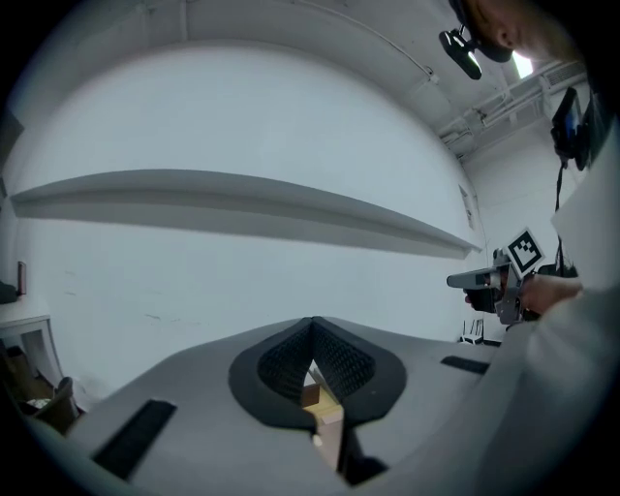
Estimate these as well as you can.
(1) How far back from the lens is pixel <386, 138> in centimetres?
Solution: 71.8
(2) Based on this photo, what's the distance between pixel <198, 316> and pixel <342, 166> in centimetres?
Solution: 80.1
(3) In three-dimensional space, how far apart are pixel <293, 291> and pixel <396, 326> in centimetres?
Solution: 67.2
(4) Compute the depth of pixel <396, 326> in camera coordinates. Report lengths in centimetres.
Solution: 72.4
(5) Pixel <198, 316> or pixel <299, 117>, farther from camera?
Solution: pixel <299, 117>
(6) Please tell me the depth of pixel <342, 166> as seen from the camera. Report lengths in centimetres.
Solution: 53.9
(7) What's the depth to pixel <247, 281> in centimetres?
Solution: 51.0
(8) Between pixel <299, 117> and pixel <247, 281>, how far is it in centimetres?
Solution: 71.3
